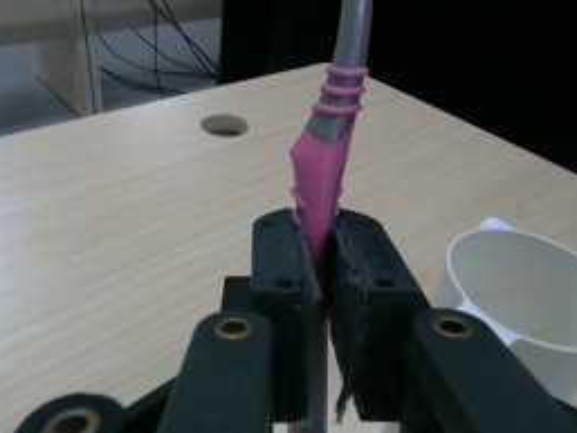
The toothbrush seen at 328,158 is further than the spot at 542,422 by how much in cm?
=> about 4 cm
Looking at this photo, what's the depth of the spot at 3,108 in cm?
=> about 175 cm
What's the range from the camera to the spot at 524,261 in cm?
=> about 25 cm
